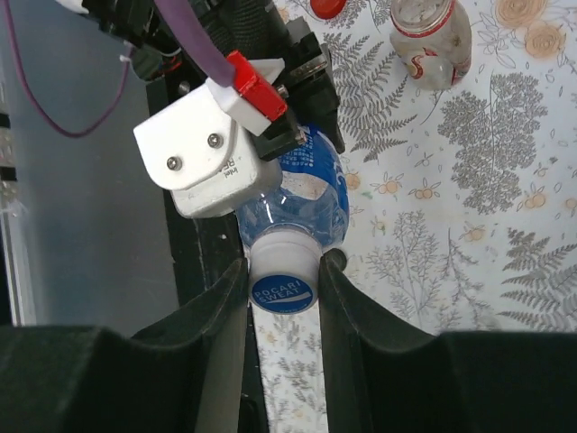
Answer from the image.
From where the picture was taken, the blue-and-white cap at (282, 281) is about fourteen centimetres away.
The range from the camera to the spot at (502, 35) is thirty-three centimetres.
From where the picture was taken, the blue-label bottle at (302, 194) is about sixteen centimetres away.
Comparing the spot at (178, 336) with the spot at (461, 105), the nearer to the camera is the spot at (178, 336).
